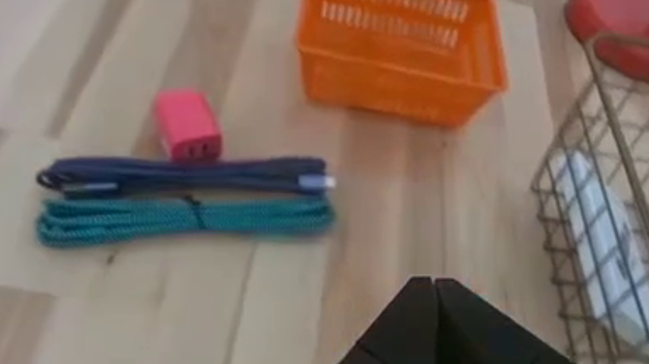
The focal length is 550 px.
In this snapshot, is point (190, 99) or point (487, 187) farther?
point (487, 187)

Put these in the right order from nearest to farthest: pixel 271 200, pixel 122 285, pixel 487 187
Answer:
pixel 122 285, pixel 271 200, pixel 487 187

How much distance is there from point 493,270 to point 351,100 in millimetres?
161

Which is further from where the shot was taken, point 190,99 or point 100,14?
point 100,14

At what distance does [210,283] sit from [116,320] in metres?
0.052

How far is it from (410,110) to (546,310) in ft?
0.568

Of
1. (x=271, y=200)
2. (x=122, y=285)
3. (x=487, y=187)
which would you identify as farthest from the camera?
(x=487, y=187)

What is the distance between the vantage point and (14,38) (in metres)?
0.409

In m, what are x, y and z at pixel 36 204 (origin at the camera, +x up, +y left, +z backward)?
(-0.013, 0.165, -0.336)

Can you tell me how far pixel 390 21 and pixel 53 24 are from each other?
25.5cm

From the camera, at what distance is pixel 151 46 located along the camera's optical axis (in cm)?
42.7

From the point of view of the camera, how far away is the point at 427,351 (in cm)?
7.2

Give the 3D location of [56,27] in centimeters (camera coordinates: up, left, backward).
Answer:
(11.1, 19.1, -42.1)

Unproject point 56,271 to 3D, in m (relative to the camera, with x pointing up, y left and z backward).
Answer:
(-0.049, 0.145, -0.313)

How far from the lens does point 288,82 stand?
429 mm

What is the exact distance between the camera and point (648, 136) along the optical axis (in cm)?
46.7

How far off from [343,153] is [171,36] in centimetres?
16.2

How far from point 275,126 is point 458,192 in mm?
140

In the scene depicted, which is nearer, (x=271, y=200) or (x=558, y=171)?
(x=271, y=200)

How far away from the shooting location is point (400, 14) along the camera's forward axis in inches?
18.17

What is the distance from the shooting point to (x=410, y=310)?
3.40 inches

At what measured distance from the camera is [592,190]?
38.6 cm

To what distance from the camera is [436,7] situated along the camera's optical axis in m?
0.455
